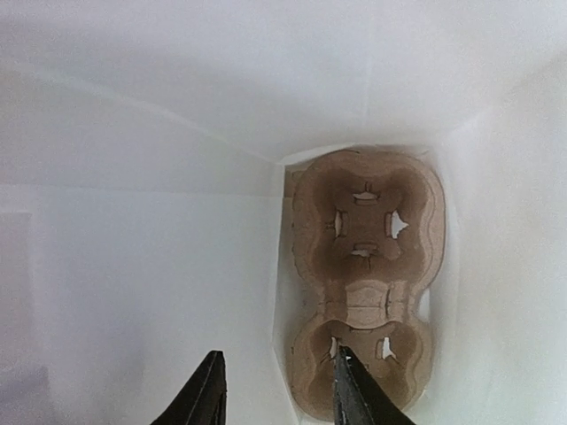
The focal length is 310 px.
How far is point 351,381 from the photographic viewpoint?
0.073 m

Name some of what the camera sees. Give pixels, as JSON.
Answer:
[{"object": "brown cardboard cup carrier", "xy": [368, 266]}]

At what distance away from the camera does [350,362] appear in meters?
0.081

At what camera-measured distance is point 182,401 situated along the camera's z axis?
2.49 inches
